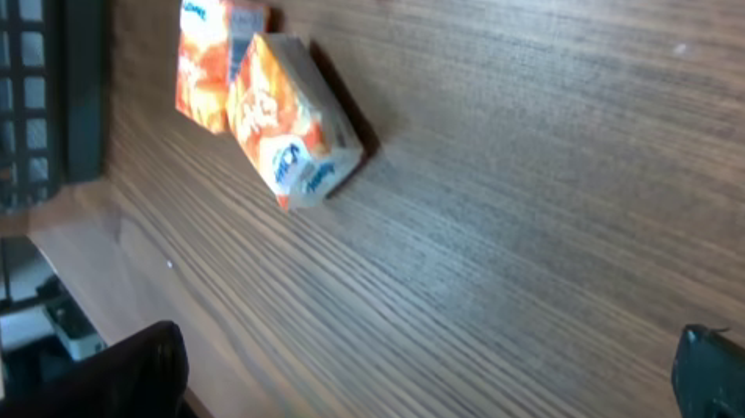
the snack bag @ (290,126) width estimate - 0.051 meters
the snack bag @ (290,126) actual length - 0.075 meters
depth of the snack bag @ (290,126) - 0.227 meters
